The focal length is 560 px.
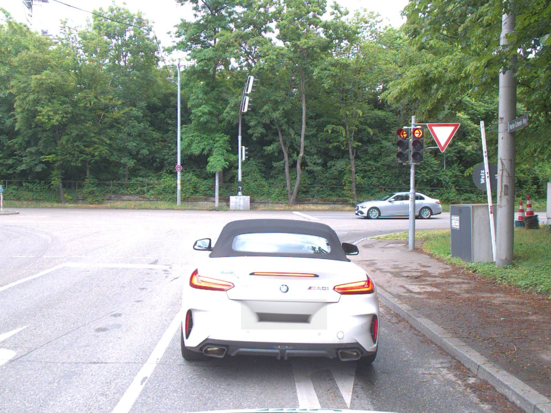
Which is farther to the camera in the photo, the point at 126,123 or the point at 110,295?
the point at 126,123

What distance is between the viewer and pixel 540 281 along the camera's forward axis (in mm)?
9322

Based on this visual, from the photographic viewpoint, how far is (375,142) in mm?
42257

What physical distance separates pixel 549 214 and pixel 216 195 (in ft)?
79.2

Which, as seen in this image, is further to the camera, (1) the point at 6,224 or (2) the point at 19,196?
(2) the point at 19,196

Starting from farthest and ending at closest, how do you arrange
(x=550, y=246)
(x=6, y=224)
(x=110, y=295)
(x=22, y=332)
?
(x=6, y=224)
(x=550, y=246)
(x=110, y=295)
(x=22, y=332)

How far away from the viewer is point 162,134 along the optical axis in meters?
44.5

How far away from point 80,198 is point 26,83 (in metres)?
8.35

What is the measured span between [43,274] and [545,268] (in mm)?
9477

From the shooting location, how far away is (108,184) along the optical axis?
42269mm

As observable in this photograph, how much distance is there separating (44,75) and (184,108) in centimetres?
1294

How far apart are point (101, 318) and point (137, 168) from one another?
3713 centimetres

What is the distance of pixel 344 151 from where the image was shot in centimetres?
4359

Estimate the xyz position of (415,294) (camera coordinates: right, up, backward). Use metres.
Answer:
(2.21, -1.32, -8.82)

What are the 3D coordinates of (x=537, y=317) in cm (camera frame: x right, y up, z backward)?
(329, -132, -702)

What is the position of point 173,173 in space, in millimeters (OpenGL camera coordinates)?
(-8835, 2721, -47791)

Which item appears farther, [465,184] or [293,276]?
[465,184]

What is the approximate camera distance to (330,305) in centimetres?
467

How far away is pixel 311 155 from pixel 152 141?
1280cm

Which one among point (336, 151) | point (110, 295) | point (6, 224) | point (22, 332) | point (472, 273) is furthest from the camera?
point (336, 151)

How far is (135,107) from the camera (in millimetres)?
45598

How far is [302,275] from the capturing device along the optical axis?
467 cm

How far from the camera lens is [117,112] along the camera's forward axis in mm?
44879
